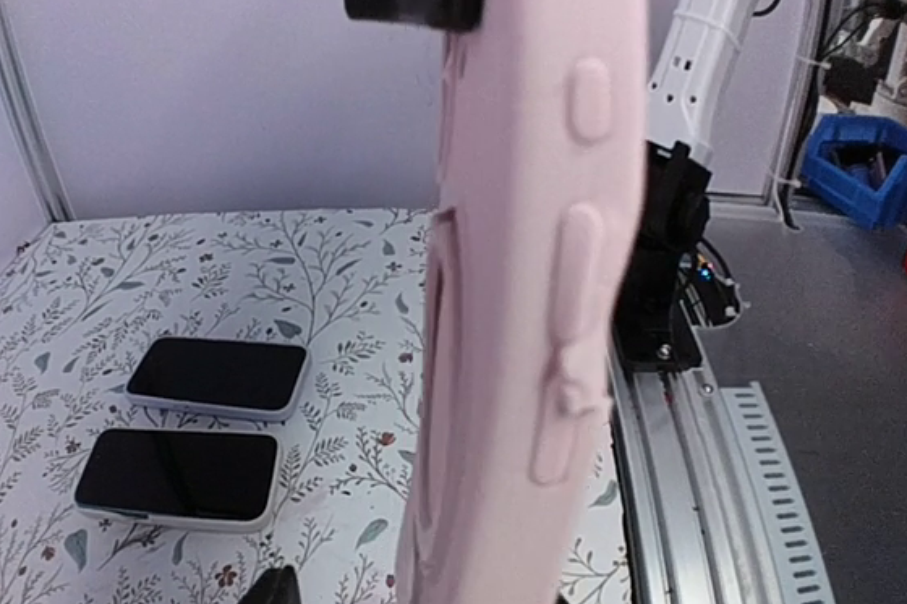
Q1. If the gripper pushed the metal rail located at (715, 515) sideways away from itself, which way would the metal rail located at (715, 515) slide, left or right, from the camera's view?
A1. right

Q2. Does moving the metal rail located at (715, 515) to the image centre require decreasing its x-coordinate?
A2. yes

